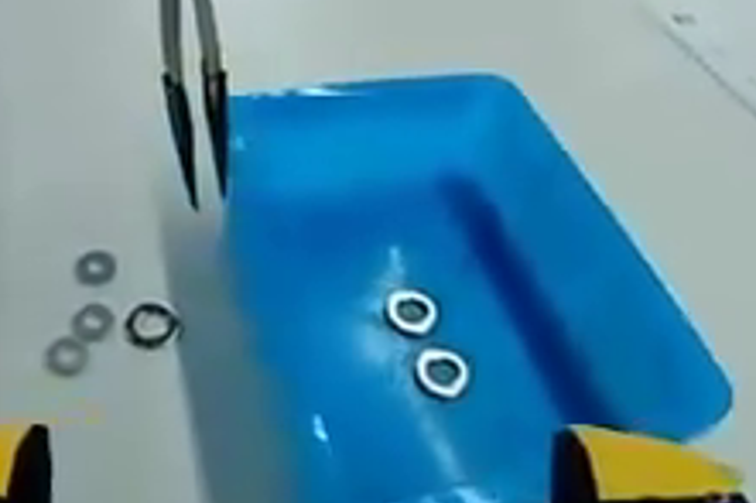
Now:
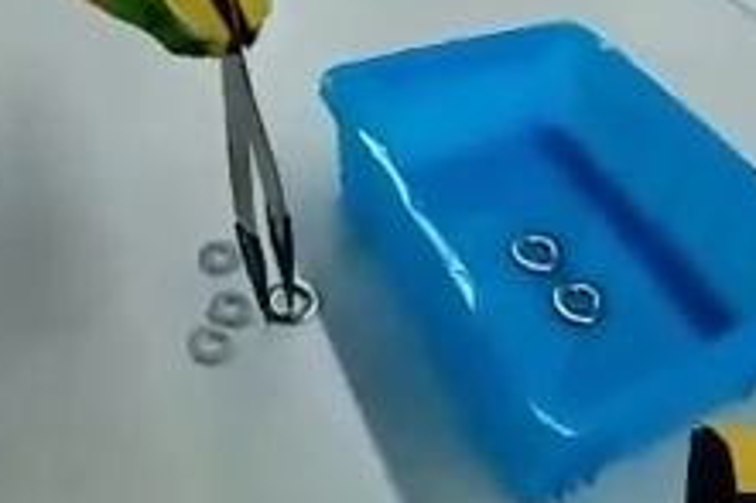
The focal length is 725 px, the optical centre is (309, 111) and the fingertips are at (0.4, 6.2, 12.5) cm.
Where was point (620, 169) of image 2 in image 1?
[521, 237]
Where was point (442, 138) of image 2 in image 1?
[342, 181]
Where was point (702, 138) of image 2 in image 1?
[604, 224]
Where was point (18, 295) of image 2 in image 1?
out of view
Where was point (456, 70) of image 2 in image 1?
[371, 111]
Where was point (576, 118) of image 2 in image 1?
[488, 175]
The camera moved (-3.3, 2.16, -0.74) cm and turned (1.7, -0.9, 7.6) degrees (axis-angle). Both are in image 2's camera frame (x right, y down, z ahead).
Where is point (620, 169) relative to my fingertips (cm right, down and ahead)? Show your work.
Same point in image 1: (521, 237)
Lens distortion: too large to triangulate
Estimated depth ~ 27.7 cm
Right of the camera ~ 12.8 cm
Down from the camera ~ 2.4 cm
Offset = (right, down, depth) - fingertips = (12.8, 2.4, 27.7) - (0.4, 6.2, 12.5) = (12.4, -3.8, 15.2) cm
Between the fingers? no
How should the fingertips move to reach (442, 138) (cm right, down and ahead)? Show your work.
Same point in image 1: (342, 181)
Lens distortion: small
Without the rotation = (342, 181) rotated by (-1.7, 0.9, -7.6) degrees = (364, 197)
Shift in x = 364 - 442 = -78 px
Pixels from centre = 364 - 309 = 55 px
Depth = (focal length * move right - pixels from centre * move ahead) / shift = (725 * (-3.3) - 55 * (-0.74)) / (-78) = (-2392.5 - (-40.7)) / (-78) = -2351.8 / (-78) = 30.2 cm
Right of the camera = (x - centre x) * depth / focal length = (442 - 309) * 30.2 / 725 = 5.5 cm
Down from the camera = (y - centre y) * depth / focal length = (138 - 111) * 30.2 / 725 = 1.1 cm
Offset = (right, down, depth) - fingertips = (5.5, 1.1, 30.2) - (0.4, 6.2, 12.5) = (5.1, -5.1, 17.7) cm
Between the fingers? no
